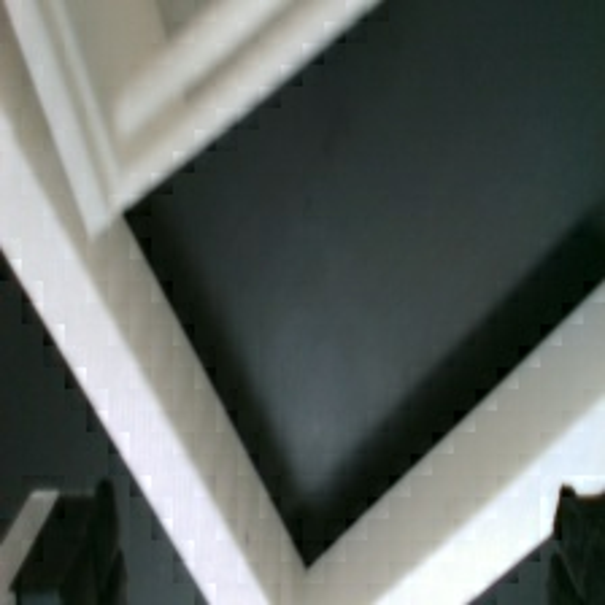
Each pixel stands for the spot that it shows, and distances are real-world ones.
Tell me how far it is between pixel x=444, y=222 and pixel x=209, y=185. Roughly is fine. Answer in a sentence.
The distance of pixel x=444, y=222 from pixel x=209, y=185 is about 3 in.
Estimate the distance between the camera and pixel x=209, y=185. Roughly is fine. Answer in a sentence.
Along the camera's viewing axis, pixel x=209, y=185 is 6 in out.
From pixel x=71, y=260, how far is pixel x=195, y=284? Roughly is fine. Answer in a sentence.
The Euclidean distance from pixel x=71, y=260 to pixel x=195, y=284 measures 2 in.
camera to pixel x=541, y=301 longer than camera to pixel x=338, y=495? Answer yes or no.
No.
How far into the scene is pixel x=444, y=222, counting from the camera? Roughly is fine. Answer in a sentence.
In this image, the depth of pixel x=444, y=222 is roughly 6 in.
